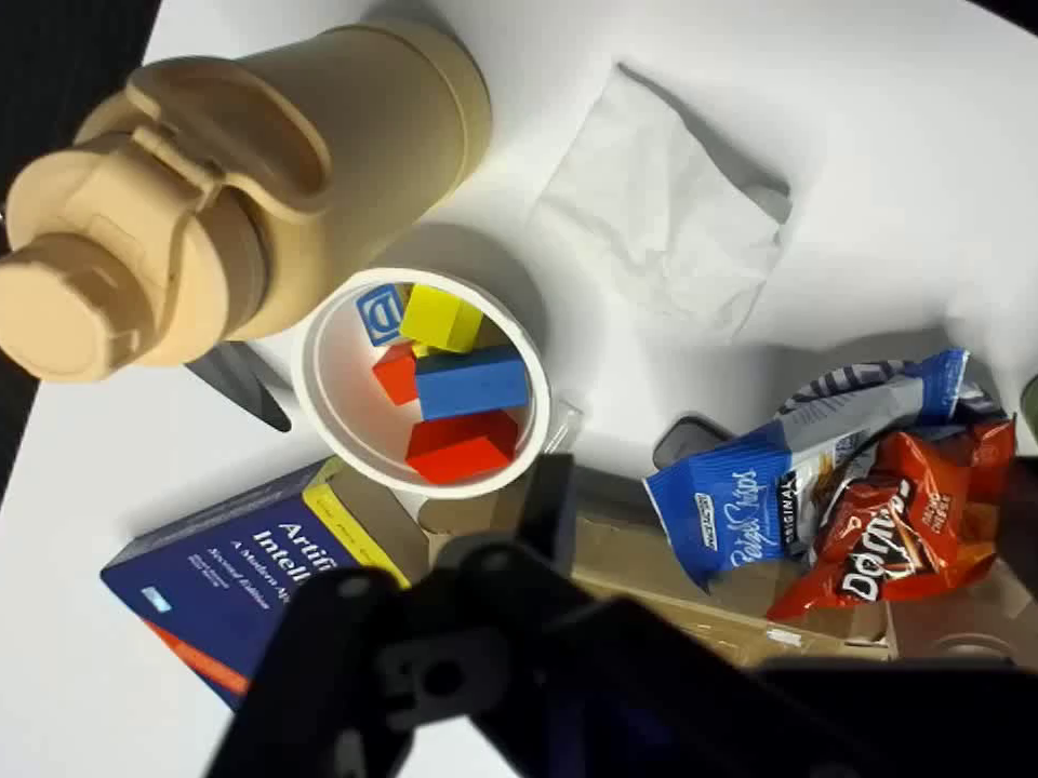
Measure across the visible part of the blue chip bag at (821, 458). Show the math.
True size ≈ 18.0 cm
Endpoints: (671, 546), (962, 377)
Size in pixels = √((962 − 671)² + (546 − 377)²) = 337 px
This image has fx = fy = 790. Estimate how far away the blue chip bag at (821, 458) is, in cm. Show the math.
Distance = focal length × true size / size in pixels = 790 × 18.0 / 337 = 42.2 cm
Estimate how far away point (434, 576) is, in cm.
12.0
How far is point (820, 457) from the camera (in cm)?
41.4
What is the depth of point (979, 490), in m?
0.42
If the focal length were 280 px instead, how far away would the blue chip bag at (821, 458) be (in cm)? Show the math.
Distance = focal length × true size / size in pixels = 280 × 18.0 / 337 = 15.0 cm
